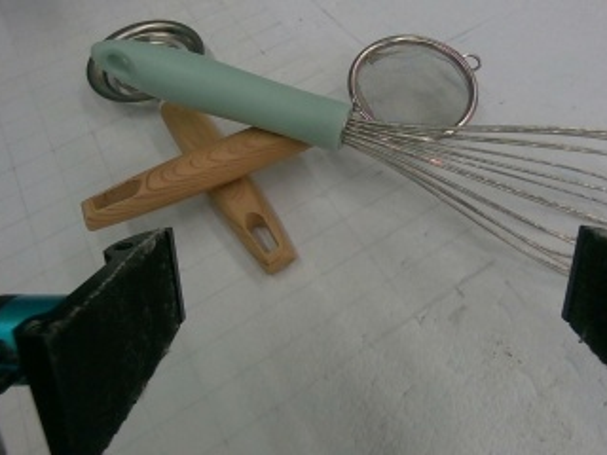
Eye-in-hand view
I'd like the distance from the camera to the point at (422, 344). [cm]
Roughly 17.5 cm.
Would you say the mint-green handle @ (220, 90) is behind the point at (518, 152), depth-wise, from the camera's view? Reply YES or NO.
NO.
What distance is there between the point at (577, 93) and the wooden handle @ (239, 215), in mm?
Roughly 204 mm.
